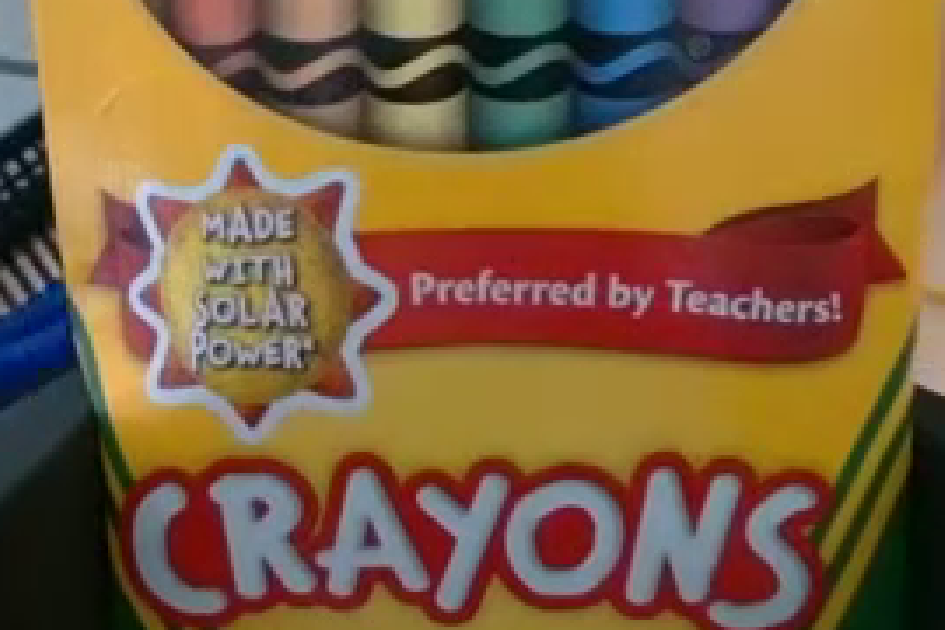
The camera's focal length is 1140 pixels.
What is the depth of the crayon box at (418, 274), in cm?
8.1
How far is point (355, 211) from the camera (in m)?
0.08
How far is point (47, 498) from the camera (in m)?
0.08
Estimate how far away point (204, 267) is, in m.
0.08
